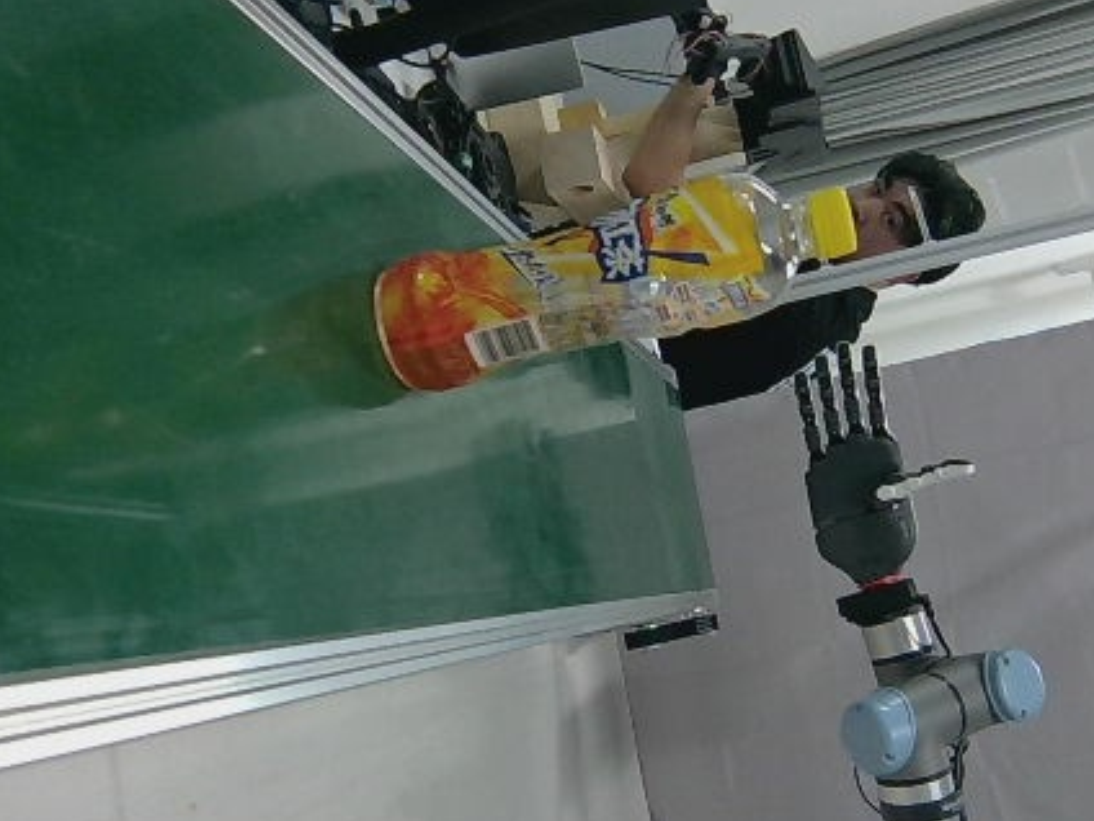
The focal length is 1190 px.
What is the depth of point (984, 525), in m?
1.651
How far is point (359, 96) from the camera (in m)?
0.579
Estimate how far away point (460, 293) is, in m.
0.537
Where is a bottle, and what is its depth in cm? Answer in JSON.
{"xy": [695, 256], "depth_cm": 53.7}
